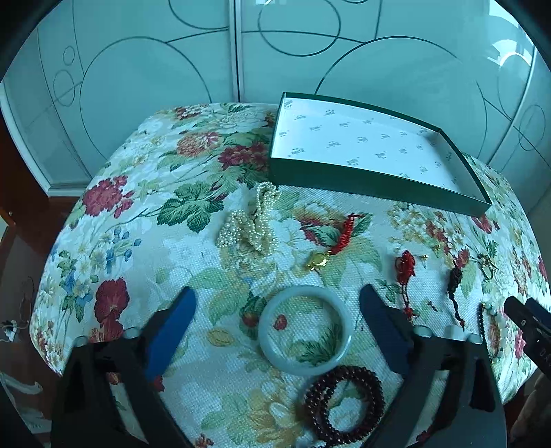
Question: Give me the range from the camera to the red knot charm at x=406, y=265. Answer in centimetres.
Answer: 16.3

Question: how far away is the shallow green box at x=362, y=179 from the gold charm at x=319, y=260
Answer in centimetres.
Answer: 9.8

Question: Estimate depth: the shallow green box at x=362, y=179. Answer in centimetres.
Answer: 20.1

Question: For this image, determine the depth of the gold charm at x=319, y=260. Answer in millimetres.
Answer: 170

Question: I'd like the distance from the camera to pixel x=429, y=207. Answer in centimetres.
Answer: 21.9

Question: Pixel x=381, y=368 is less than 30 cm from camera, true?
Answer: yep

